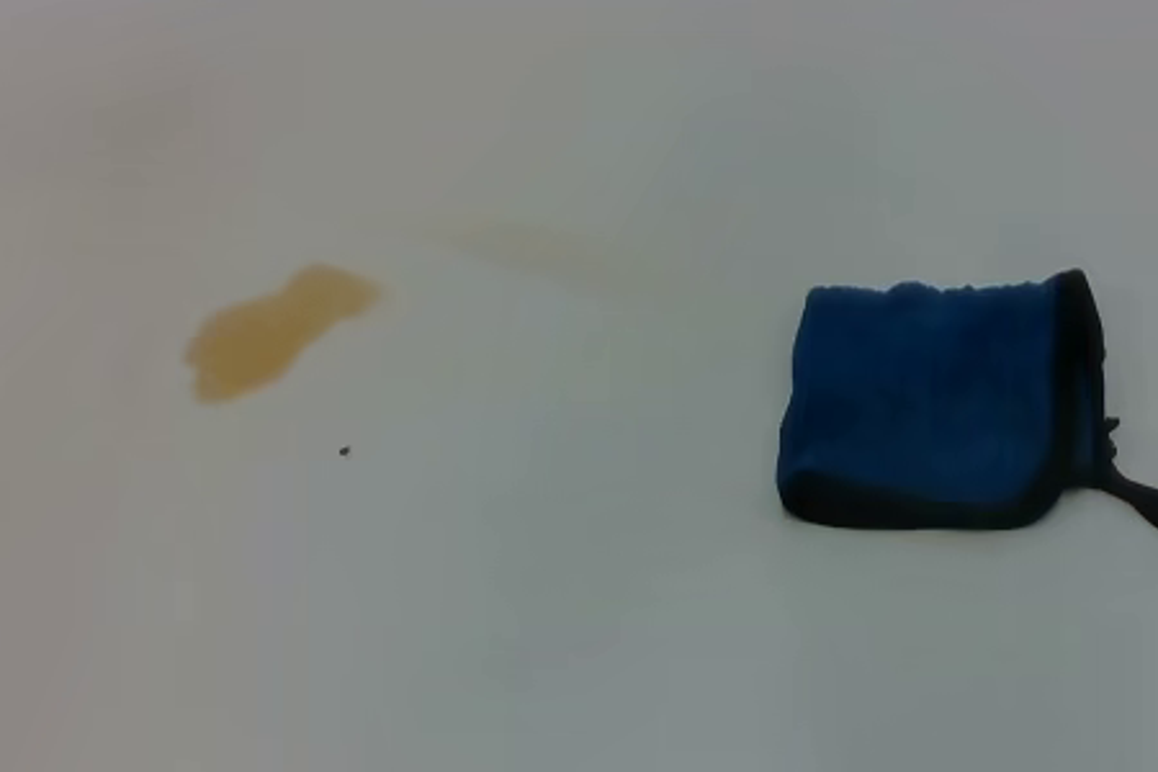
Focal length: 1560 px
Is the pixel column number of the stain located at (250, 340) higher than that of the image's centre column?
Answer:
No.
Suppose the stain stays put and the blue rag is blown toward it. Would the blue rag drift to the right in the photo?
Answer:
No.
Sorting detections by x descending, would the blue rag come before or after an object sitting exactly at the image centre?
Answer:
Before.
